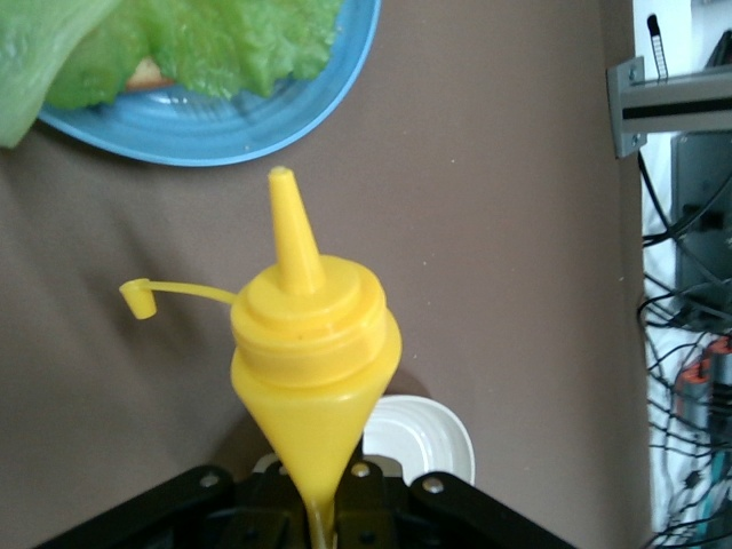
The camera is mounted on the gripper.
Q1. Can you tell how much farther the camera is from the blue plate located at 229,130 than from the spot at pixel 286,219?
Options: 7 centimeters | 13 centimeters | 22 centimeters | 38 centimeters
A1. 13 centimeters

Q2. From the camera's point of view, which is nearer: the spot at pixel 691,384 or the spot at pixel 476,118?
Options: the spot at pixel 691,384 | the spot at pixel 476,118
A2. the spot at pixel 476,118

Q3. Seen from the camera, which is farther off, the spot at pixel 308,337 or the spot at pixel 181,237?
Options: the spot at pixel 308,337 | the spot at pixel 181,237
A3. the spot at pixel 181,237

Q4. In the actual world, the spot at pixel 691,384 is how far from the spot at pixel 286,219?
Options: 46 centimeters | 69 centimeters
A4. 69 centimeters

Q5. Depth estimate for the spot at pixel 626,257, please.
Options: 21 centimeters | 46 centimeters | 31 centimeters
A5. 46 centimeters

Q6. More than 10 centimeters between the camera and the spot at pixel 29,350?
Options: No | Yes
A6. Yes

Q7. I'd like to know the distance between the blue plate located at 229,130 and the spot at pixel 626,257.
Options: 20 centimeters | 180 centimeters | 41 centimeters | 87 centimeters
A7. 41 centimeters

